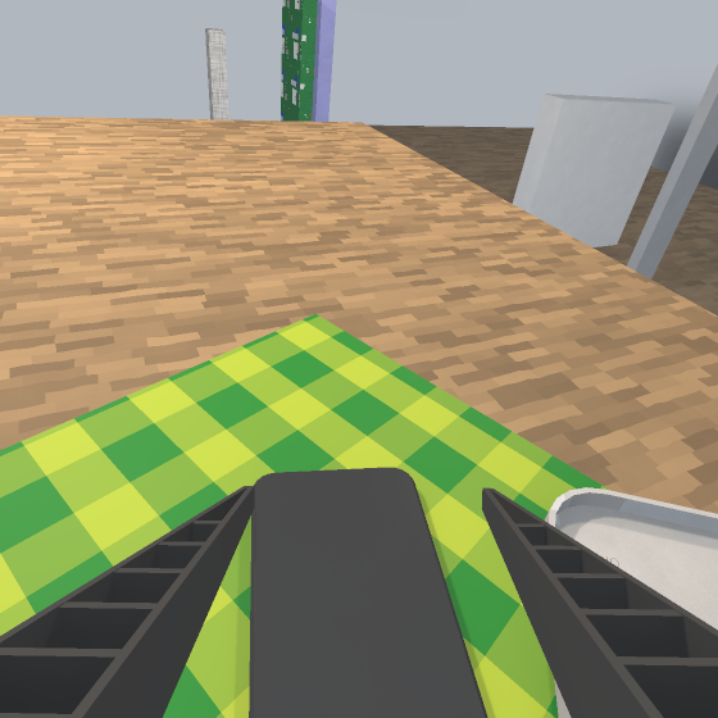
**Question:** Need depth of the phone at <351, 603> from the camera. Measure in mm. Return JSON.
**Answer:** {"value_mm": 188}

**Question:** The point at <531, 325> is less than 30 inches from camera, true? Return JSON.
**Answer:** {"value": true}

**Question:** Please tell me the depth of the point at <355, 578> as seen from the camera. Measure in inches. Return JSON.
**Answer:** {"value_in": 7.7}

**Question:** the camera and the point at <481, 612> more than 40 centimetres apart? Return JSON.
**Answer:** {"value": false}

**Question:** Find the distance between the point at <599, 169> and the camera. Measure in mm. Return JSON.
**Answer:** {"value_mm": 2454}

